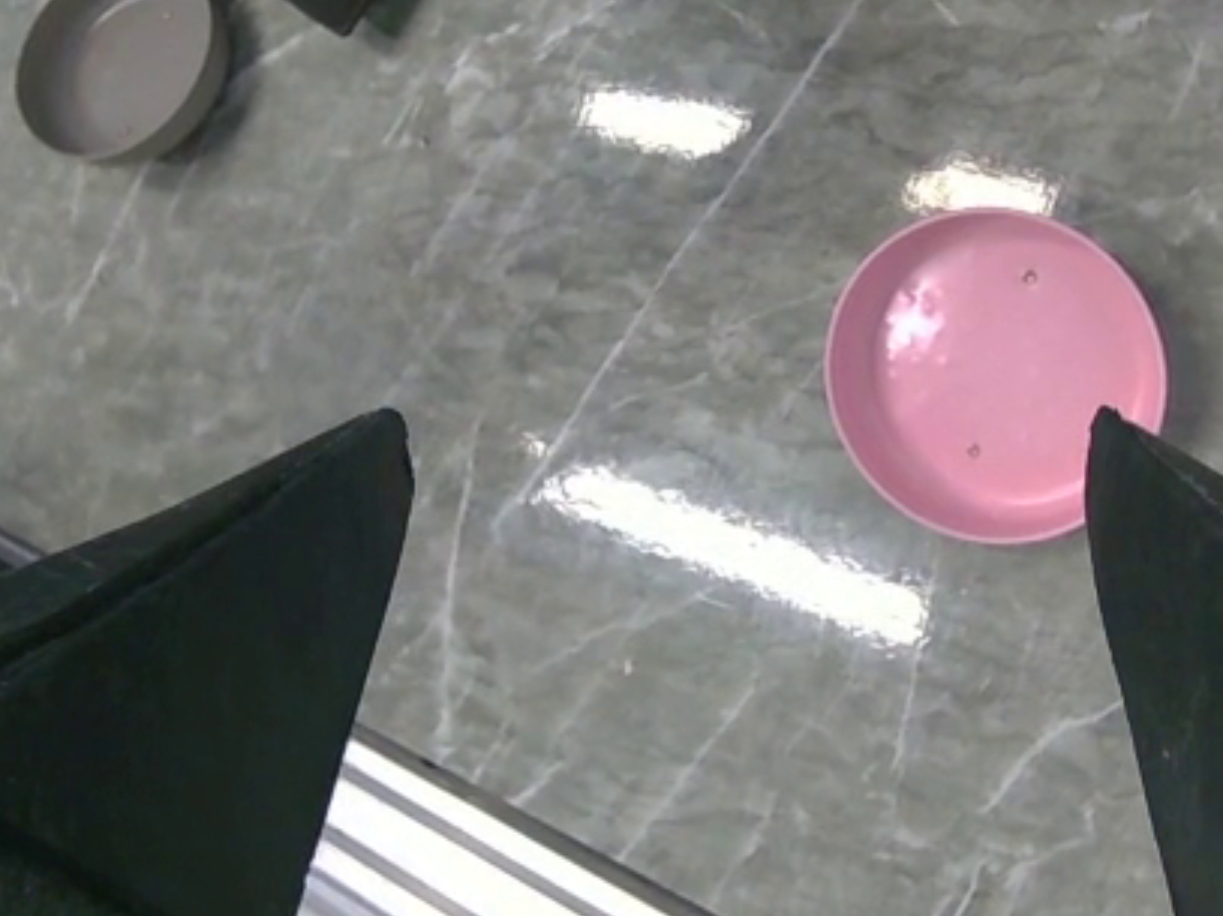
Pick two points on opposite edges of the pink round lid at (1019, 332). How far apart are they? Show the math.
Physical span ≈ 11.1 cm
Opposite edges: (888, 501), (1092, 240)
Span in the image = √((1092 − 888)² + (501 − 240)²) = 331 px
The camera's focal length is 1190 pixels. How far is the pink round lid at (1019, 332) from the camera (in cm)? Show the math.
Depth = focal length × physical span / span in the image = 1190 × 11.1 / 331 = 39.9 cm
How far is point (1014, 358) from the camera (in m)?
0.404
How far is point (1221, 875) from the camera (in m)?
0.101
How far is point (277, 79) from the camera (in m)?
0.570
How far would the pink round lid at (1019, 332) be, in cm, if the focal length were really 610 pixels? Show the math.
Depth = focal length × physical span / span in the image = 610 × 11.1 / 331 = 20.5 cm
